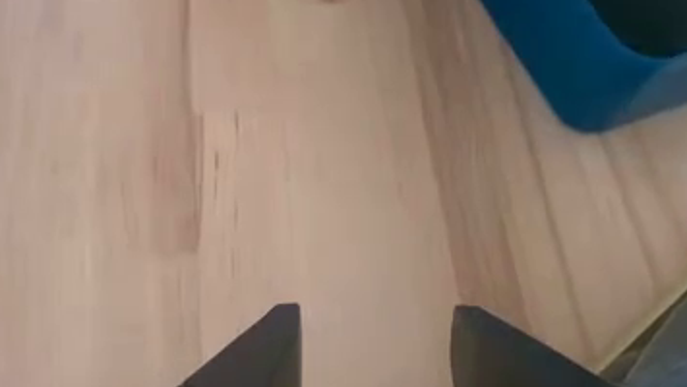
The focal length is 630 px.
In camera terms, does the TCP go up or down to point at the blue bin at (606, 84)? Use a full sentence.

For the jaws to point directly at the blue bin, the camera frame direction is up.

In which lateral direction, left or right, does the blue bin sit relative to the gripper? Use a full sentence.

From the hand's current position, the blue bin is to the right.

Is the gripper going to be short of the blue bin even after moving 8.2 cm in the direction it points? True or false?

True

